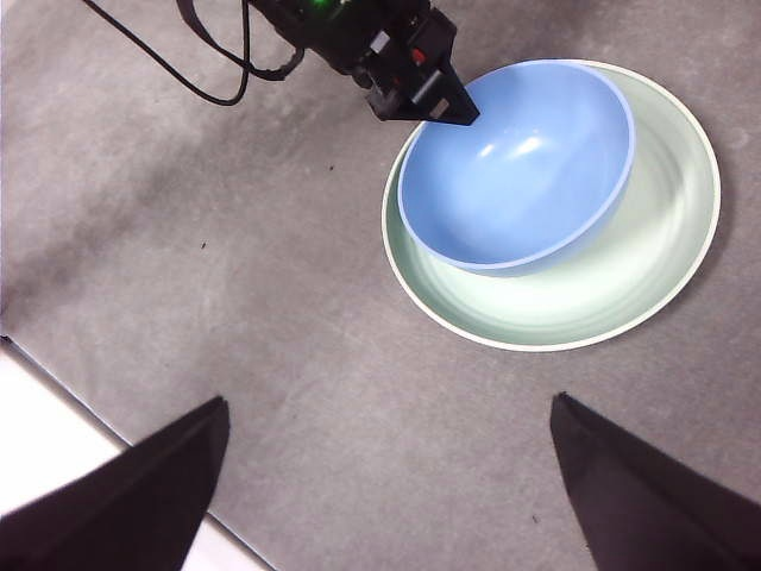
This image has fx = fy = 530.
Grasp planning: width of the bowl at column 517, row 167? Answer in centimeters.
approx. 14.0 cm
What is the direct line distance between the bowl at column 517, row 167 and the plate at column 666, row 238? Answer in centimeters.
approx. 10.3 cm
